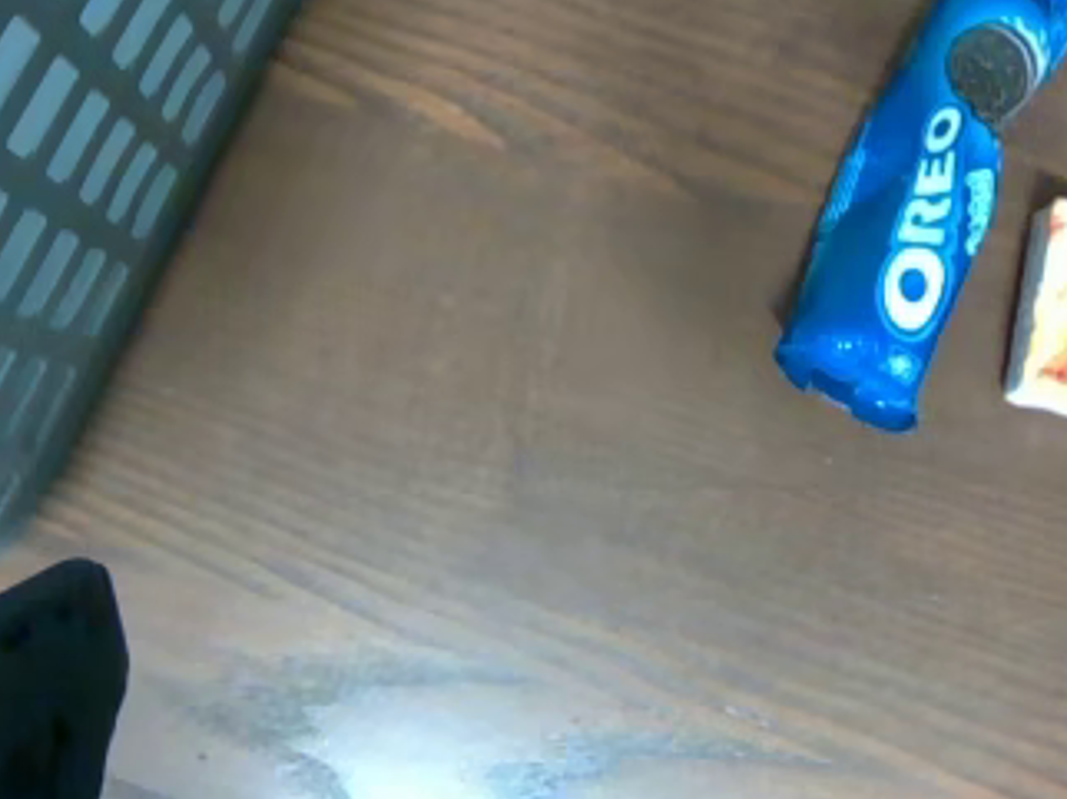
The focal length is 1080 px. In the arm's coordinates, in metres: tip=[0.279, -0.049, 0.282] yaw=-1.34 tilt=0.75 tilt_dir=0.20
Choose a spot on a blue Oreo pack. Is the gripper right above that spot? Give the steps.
Blue Oreo pack: pixel (909, 207)
Spot straight below the gripper: (594, 581)
Offset right in the picture ≈ 0.110 m
Offset up in the picture ≈ 0.130 m
Picture right, in the arm's axes = (cos(yaw), sin(yaw)) = (cos(-1.34), sin(-1.34)) = (0.229, -0.973)
Picture up, in the arm's axes = (-sin(yaw), cos(yaw)) = (0.973, 0.229)
Move = offset right × picture right + offset up × picture up = 0.110 × (0.229, -0.973) + 0.130 × (0.973, 0.229) = (0.152, -0.077) m
Goal = tip + move = (0.279, -0.049) + (0.152, -0.077) = (0.431, -0.126) m
Distance to move = √(0.152² + (-0.077)²) = 0.170 m
Lined up (within 0.02 m)? 0.170 ≥ 0.02, so no
